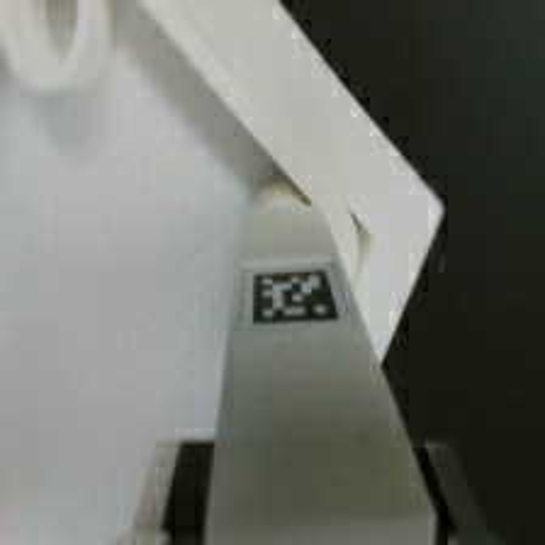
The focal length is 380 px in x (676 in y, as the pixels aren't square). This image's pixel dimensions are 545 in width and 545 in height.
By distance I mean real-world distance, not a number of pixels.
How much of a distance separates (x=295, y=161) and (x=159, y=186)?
6.4 cm

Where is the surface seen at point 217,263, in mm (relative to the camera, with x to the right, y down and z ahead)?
(-27, -1, 177)

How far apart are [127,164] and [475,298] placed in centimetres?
16.6

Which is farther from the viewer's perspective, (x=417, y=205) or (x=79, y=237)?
(x=79, y=237)

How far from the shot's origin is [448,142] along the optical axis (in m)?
0.175

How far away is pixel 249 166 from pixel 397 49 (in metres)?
0.071

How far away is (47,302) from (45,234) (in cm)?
1.8

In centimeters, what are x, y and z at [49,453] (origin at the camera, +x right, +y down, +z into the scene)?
(-11.0, 5.1, 18.8)

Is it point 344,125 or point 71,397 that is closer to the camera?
point 344,125

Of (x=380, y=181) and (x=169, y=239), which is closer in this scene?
(x=380, y=181)

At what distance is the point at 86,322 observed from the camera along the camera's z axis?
0.586 feet

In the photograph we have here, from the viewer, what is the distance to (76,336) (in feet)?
0.589

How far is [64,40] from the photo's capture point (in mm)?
158

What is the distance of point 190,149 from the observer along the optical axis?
169mm

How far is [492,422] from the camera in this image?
197 mm

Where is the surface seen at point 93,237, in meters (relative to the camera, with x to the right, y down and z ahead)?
(-0.082, -0.008, 0.173)

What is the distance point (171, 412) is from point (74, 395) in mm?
46

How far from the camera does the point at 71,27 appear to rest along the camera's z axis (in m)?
0.158

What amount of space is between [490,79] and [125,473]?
20.0 centimetres

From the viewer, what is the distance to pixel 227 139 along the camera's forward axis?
0.554 ft

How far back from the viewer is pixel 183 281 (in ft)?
0.583
